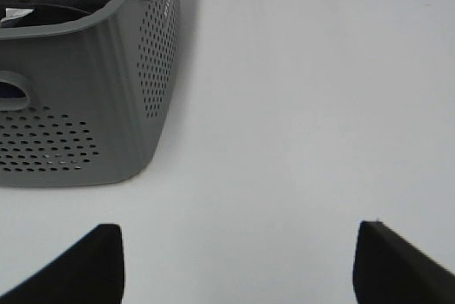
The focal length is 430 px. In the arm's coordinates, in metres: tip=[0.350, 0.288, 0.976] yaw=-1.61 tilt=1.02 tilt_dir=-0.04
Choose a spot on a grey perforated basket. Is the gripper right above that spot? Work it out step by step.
Grey perforated basket: at (74, 116)
Going straight down, the gripper lands: below the image
Error right in the image ≈ -0.127 m
Error up in the image ≈ 0.175 m
Image right, in the arm's axes = (cos(yaw), sin(yaw)) = (cos(-1.61), sin(-1.61)) = (-0.039, -0.999)
Image up, in the arm's axes = (-sin(yaw), cos(yaw)) = (0.999, -0.039)
Move = error right × image right + error up × image up = -0.127 × (-0.039, -0.999) + 0.175 × (0.999, -0.039) = (0.180, 0.120) m
New position = tip + move = (0.350, 0.288) + (0.180, 0.120) = (0.530, 0.408) m
Length of the move = √(0.180² + 0.120²) = 0.216 m
Lined up (within 0.02 m)? 0.216 ≥ 0.02, so no
